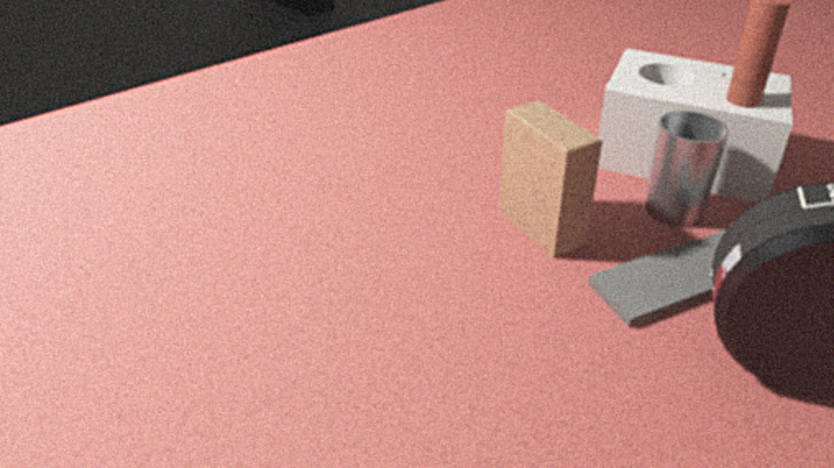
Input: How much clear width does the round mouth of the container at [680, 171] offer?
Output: 3.3 cm
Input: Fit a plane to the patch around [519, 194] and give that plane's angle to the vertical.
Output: 0°
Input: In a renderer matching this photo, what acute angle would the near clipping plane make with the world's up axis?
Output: 37°
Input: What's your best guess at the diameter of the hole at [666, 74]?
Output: 3.4 cm
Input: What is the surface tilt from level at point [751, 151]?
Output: 90°
